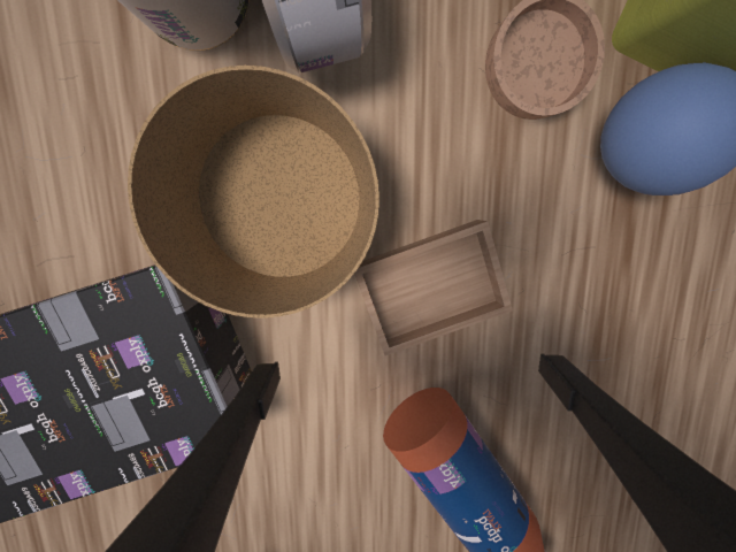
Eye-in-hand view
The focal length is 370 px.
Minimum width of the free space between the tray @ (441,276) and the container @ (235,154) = 0.7cm
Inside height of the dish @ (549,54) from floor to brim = 1.0cm
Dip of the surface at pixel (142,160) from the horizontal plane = 89 deg
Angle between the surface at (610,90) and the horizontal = 0 deg
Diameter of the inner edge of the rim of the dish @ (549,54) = 4.7cm
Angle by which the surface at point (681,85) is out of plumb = 39 deg
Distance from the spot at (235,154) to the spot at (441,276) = 12.5cm
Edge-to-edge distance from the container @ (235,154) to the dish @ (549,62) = 7.7cm
